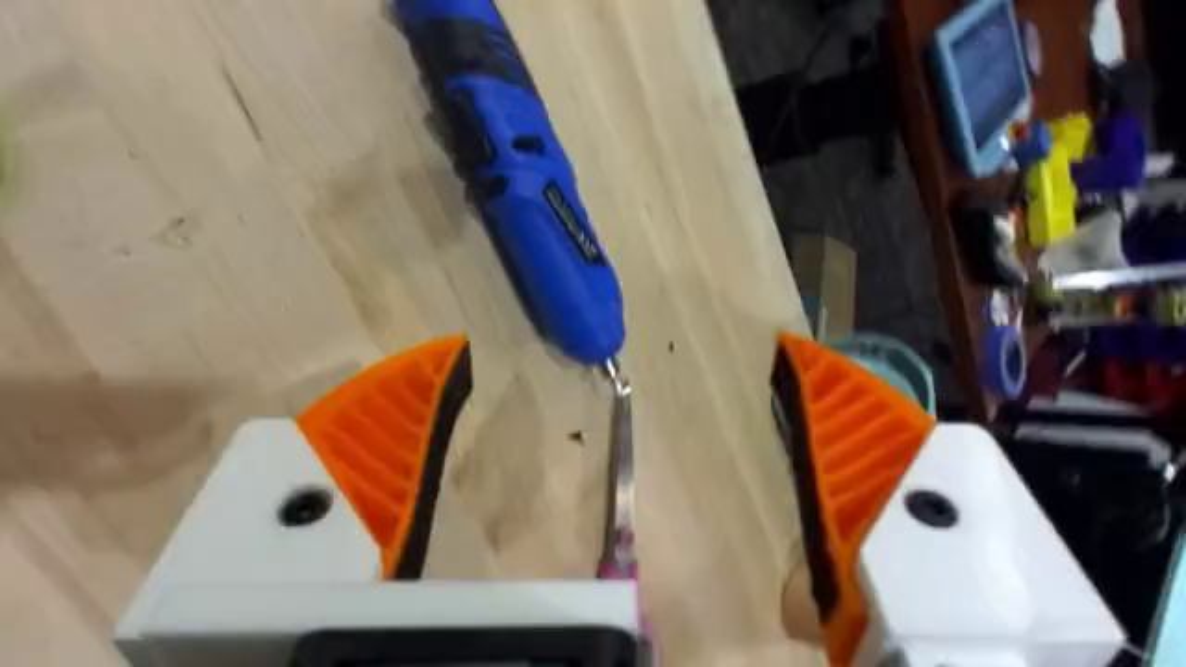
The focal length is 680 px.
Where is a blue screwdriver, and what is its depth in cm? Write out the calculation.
Pixel: (529, 186)
Edges: (469, 195), (564, 153)
Span in the image = √((564 - 469)² + (195 - 153)²) = 104 px
True span ≈ 3.0 cm
Distance from the camera = focal length · true span / span in the image = 680 · 3.0 / 104 = 19.6 cm
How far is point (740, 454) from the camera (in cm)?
32.7
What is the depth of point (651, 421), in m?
0.276
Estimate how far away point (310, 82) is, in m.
0.157
